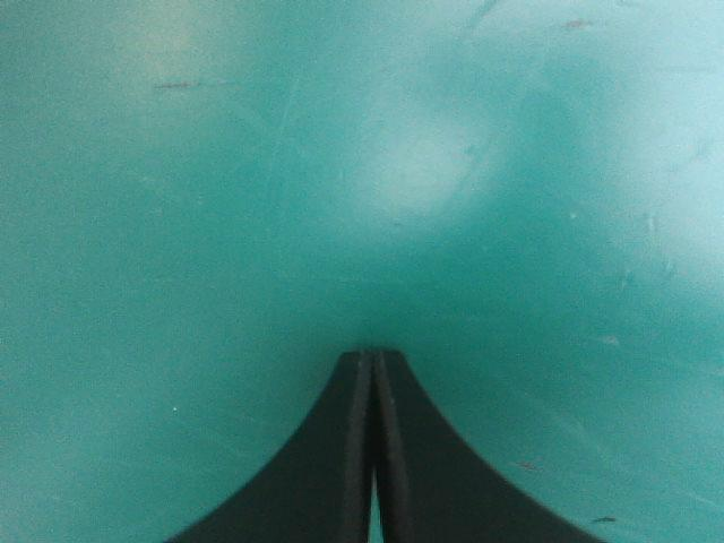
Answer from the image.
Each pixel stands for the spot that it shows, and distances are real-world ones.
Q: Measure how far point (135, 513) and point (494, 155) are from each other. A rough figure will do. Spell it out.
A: Thirteen centimetres
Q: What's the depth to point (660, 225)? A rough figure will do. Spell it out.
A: Ten centimetres
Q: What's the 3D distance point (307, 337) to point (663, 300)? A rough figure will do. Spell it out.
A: Seven centimetres
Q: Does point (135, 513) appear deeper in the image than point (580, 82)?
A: Yep
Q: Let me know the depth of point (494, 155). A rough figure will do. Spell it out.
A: Ten centimetres
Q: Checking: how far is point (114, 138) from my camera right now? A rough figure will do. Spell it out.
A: Twelve centimetres
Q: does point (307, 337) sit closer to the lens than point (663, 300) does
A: Nope
